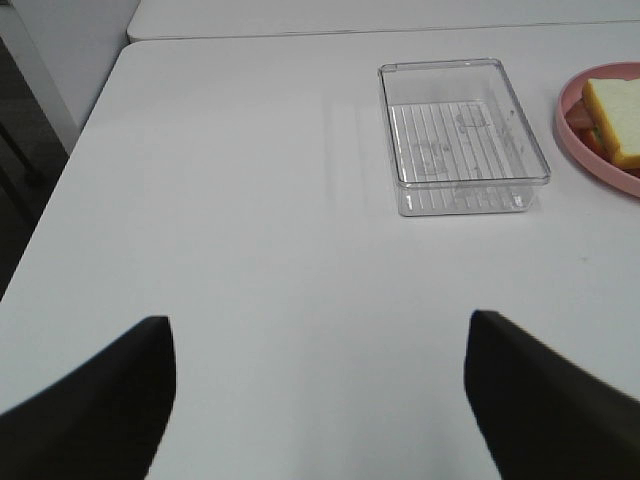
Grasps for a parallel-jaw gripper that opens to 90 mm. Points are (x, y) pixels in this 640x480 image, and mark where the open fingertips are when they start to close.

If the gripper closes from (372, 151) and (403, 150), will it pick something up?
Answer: Yes

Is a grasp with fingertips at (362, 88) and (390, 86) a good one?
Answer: No

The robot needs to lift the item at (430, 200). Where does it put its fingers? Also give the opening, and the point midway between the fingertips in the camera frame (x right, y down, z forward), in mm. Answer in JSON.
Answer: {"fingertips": [[375, 148], [399, 147]], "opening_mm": 25, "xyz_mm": [73, -74, 518]}

